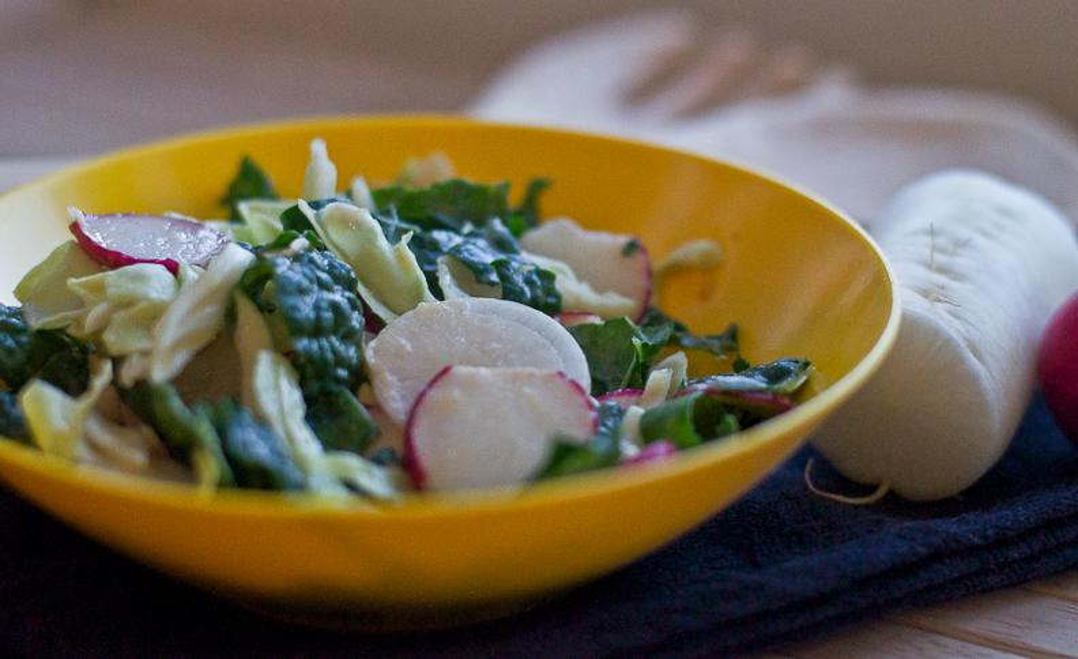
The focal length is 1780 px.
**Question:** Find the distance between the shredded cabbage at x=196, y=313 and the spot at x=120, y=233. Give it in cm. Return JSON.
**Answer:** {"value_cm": 4.2}

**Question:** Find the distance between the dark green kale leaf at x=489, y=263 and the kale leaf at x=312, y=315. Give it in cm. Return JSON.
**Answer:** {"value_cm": 5.8}

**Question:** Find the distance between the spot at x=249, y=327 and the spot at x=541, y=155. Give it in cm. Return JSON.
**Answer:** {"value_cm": 14.0}

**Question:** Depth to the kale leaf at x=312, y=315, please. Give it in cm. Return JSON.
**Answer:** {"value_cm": 33.3}

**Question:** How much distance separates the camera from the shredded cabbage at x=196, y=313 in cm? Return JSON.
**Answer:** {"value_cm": 33.2}

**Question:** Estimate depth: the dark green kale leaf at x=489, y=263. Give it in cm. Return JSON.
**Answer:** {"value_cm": 38.0}

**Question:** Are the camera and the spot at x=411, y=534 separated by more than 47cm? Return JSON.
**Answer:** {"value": false}

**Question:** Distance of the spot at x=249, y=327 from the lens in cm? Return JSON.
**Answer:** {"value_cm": 33.3}

